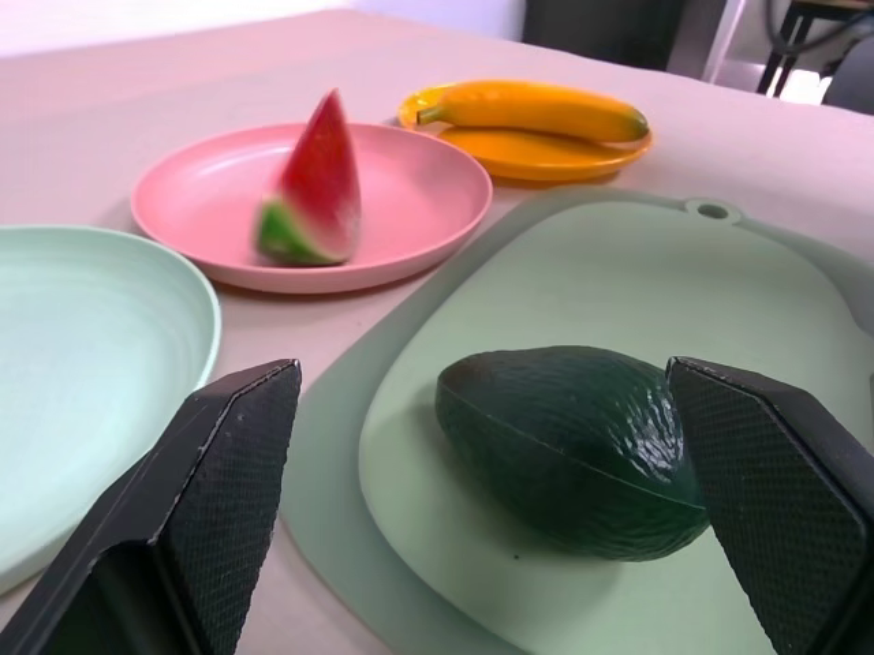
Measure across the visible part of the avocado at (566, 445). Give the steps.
Physical span ≈ 5.6 cm
Opposite edges: (537, 348), (599, 557)
Apparent span = sqrt((599 - 537)^2 + (557 - 348)^2) = 218 px
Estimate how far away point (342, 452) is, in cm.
17.6
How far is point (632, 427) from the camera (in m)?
0.122
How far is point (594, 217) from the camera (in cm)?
32.4
